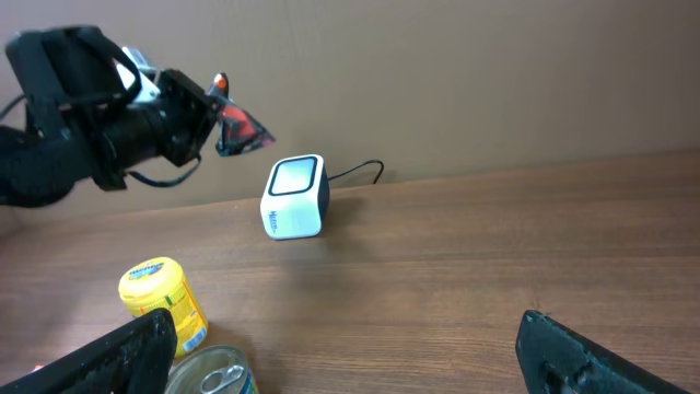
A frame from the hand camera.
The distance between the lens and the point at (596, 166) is 53.4 cm.
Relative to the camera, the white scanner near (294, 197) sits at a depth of 51.5 cm.
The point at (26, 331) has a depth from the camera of 46.4 cm.
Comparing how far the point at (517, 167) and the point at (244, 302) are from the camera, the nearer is the point at (244, 302).
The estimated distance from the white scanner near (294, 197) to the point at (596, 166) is 45.7 cm.
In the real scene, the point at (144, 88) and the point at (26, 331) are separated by 36.9 cm, point to point.
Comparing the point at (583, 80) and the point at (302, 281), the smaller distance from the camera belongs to the point at (302, 281).
